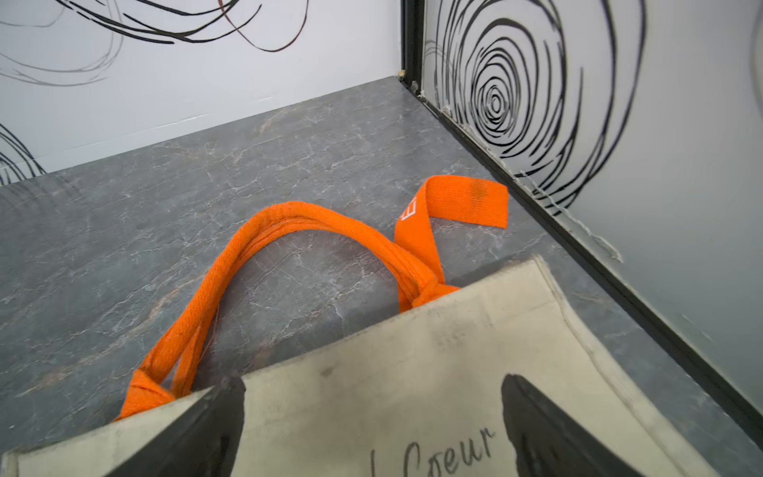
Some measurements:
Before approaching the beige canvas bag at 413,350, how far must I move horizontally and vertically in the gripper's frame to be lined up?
Right: 2.3cm / down: 4.2cm.
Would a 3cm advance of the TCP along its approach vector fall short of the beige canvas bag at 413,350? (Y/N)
Y.
